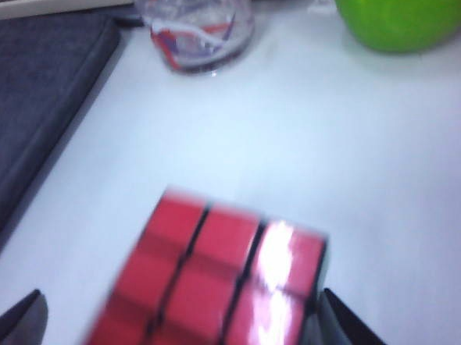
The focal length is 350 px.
| the green apple from gripper fingertips | 17.2 cm |
